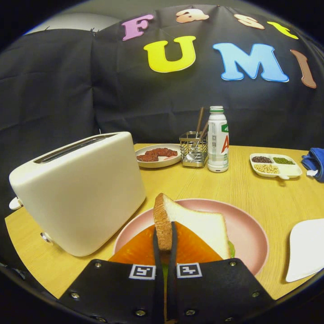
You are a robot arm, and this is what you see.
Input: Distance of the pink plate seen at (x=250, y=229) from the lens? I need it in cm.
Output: Approximately 18.1 cm.
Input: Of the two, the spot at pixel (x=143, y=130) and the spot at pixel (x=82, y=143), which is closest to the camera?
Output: Pretty sure it's the spot at pixel (x=82, y=143).
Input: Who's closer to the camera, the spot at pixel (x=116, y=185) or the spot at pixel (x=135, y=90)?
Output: I'd say the spot at pixel (x=116, y=185).
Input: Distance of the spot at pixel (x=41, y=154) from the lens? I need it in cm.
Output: Estimated at 63.5 cm.
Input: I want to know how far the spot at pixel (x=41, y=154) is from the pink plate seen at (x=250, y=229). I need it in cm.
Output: It's about 96.6 cm.
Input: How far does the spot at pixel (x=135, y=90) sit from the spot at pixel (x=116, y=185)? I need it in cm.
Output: roughly 78.2 cm
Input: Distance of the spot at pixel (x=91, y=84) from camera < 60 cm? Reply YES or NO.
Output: NO
